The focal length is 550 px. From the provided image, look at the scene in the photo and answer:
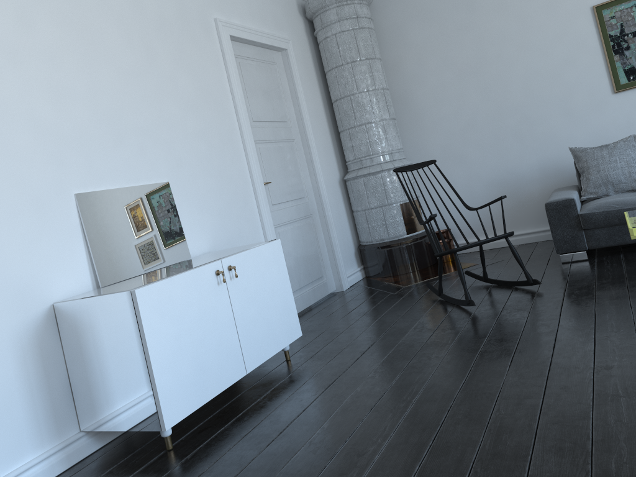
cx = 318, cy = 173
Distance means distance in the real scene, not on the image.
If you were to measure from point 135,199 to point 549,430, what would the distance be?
2.38 m

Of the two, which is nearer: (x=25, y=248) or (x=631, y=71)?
(x=25, y=248)

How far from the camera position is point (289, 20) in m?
5.44

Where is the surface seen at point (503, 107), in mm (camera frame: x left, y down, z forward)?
(-1823, -650, 5377)

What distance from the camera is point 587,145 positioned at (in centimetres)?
507

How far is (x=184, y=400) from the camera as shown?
8.02ft

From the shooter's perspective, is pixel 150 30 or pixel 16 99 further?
pixel 150 30

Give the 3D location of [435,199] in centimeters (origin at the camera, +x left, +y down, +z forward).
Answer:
(-123, 27, 576)

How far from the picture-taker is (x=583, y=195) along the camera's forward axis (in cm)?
449

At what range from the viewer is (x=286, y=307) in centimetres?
330

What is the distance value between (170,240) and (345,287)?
2.29m

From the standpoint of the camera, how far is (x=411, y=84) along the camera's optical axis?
19.0ft

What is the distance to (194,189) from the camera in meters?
3.66

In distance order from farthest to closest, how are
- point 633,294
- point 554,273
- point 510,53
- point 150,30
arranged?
1. point 510,53
2. point 554,273
3. point 150,30
4. point 633,294

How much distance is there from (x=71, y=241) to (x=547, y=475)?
7.57 feet

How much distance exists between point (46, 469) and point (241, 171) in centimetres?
229

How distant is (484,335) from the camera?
2965 mm

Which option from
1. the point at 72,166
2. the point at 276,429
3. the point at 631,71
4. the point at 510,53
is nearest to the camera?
the point at 276,429

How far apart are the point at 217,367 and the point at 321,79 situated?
12.1 ft

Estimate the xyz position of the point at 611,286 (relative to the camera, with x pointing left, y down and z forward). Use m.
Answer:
(-1.77, 0.68, 3.30)

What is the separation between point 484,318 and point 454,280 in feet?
4.07

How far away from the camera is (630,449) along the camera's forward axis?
5.35 feet

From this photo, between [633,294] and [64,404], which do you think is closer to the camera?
[64,404]
